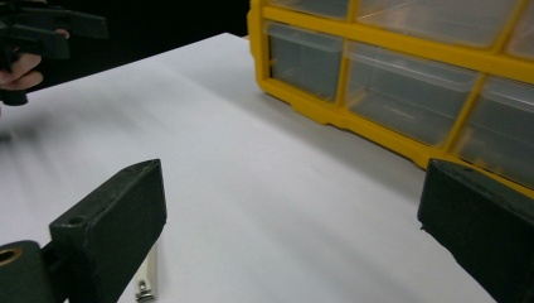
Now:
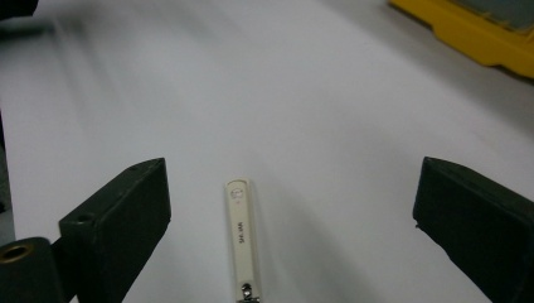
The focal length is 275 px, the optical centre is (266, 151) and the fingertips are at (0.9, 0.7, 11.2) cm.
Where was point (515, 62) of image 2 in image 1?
[335, 120]
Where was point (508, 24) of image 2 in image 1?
[328, 99]
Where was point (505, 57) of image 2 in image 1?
[329, 118]
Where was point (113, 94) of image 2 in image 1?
[57, 178]
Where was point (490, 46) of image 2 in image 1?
[320, 112]
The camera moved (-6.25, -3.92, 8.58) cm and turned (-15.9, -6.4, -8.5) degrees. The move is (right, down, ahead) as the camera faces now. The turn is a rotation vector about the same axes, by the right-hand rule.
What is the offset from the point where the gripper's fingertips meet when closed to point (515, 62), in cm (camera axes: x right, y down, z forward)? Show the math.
Same point in image 1: (335, 120)
Lens distortion: small
Without the rotation = (335, 120) rotated by (15.9, 6.4, 8.5) degrees = (385, 50)
Disparity in x = 385 - 515 = -130 px
Pixels from centre = 385 - 266 = 119 px
Depth = (focal length × move right - pixels from centre × move ahead) / disparity = (275 × (-6.25) - 119 × 8.58) / (-130) = (-1718.75 - 1021.02) / (-130) = -2739.77 / (-130) = 21.1 cm
Right of the camera ≈ 19.3 cm
Down from the camera ≈ -6.9 cm
Offset = (right, down, depth) - fingertips = (19.3, -6.9, 21.1) - (0.9, 0.7, 11.2) = (18.4, -7.6, 9.9) cm
Between the fingers? no
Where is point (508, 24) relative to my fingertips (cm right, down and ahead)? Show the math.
Same point in image 1: (328, 99)
Lens distortion: small
Without the rotation = (328, 99) rotated by (15.9, 6.4, 8.5) degrees = (383, 24)
Disparity in x = 383 - 508 = -125 px
Pixels from centre = 383 - 266 = 117 px
Depth = (focal length × move right - pixels from centre × move ahead) / disparity = (275 × (-6.25) - 117 × 8.58) / (-125) = (-1718.75 - 1003.86) / (-125) = -2722.61 / (-125) = 21.8 cm
Right of the camera = (x - centre x) × depth / focal length = (508 - 266) × 21.8 / 275 = 19.2 cm
Down from the camera = (y - centre y) × depth / focal length = (24 - 151) × 21.8 / 275 = -10.1 cm
Offset = (right, down, depth) - fingertips = (19.2, -10.1, 21.8) - (0.9, 0.7, 11.2) = (18.3, -10.8, 10.6) cm
Between the fingers? no
